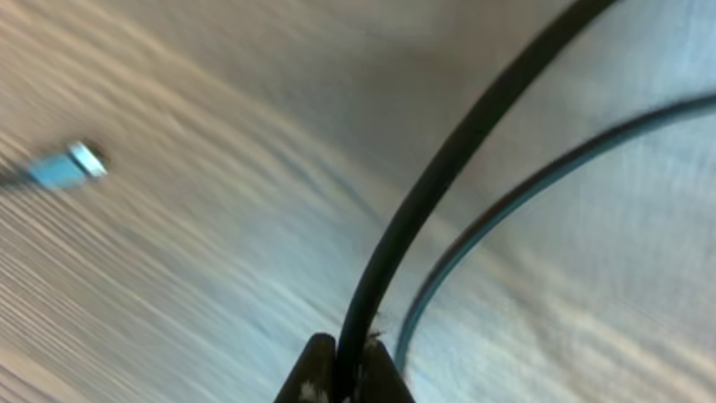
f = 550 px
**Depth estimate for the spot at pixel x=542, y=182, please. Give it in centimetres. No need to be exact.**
16 cm

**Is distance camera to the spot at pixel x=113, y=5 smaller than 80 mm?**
nope

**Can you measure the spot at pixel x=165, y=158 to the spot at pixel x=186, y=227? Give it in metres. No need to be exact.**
0.03 m

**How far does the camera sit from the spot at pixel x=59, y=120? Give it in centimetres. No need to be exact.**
20 cm

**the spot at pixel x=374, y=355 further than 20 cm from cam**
nope

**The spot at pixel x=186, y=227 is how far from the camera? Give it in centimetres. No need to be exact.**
20 cm

